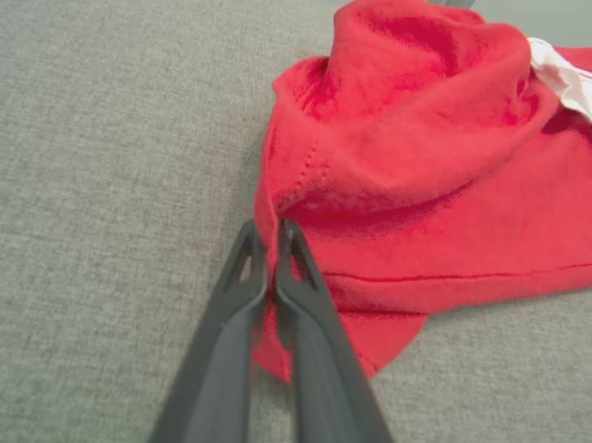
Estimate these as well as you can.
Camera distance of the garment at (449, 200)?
Its depth is about 16.6 cm.
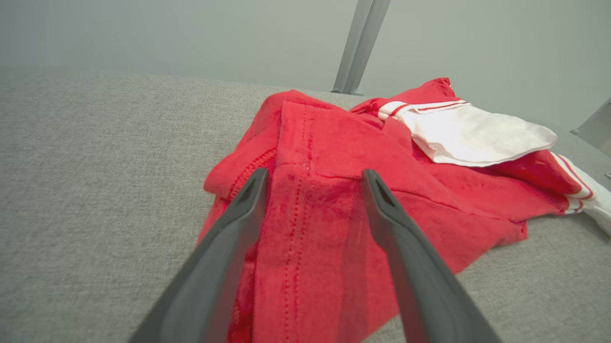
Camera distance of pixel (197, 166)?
Its depth is about 16.1 cm.
